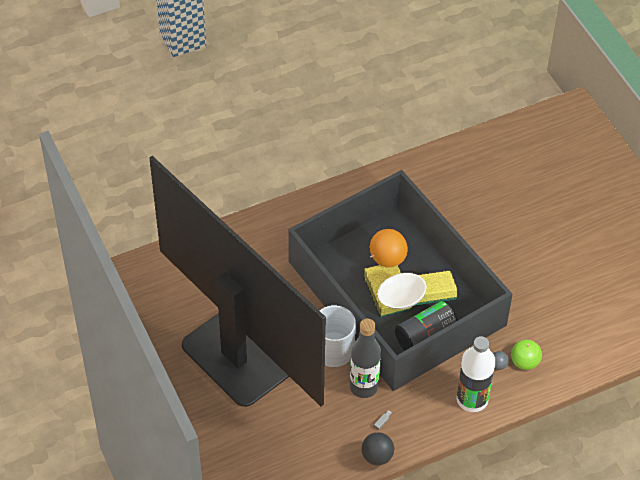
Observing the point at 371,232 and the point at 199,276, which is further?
the point at 371,232

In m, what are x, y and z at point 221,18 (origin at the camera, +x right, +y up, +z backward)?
(-0.309, 0.695, -5.193)

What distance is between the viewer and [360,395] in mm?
3441

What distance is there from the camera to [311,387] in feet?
10.773

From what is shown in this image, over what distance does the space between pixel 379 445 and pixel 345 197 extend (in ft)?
2.245

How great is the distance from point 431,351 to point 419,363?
0.036 metres

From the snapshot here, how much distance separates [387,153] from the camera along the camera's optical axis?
487.4cm

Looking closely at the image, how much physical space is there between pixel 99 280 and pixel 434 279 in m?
0.759

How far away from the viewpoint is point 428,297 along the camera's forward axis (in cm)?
351.5

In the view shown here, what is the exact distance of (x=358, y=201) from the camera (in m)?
3.628

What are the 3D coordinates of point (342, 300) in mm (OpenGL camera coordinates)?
(47, -127, -3470)

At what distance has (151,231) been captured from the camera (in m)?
4.695

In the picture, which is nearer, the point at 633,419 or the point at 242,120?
the point at 633,419

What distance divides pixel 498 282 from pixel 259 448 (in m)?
0.611

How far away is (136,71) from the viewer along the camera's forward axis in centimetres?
505.7

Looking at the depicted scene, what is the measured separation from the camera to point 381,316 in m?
3.562

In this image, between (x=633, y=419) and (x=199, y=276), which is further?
(x=633, y=419)
